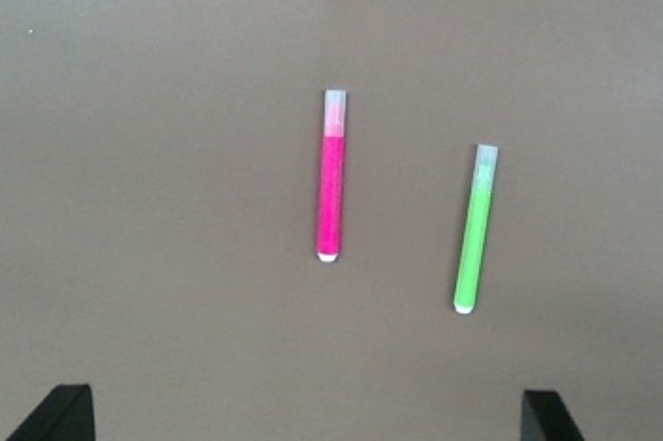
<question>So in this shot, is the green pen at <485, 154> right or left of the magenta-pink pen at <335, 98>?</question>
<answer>right</answer>
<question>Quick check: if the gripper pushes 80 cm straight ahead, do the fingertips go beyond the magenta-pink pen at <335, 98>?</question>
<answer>yep</answer>
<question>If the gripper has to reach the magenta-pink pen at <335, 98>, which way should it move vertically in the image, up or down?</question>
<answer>up</answer>
